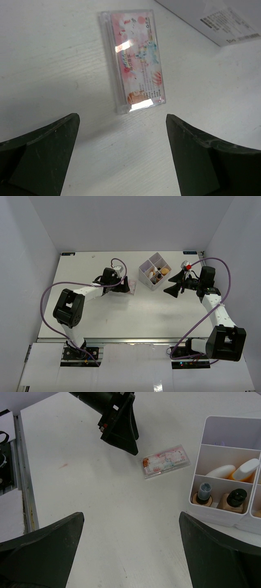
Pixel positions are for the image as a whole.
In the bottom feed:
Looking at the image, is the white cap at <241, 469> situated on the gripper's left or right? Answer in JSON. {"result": "right"}
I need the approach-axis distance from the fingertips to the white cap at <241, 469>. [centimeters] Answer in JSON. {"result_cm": 11.3}
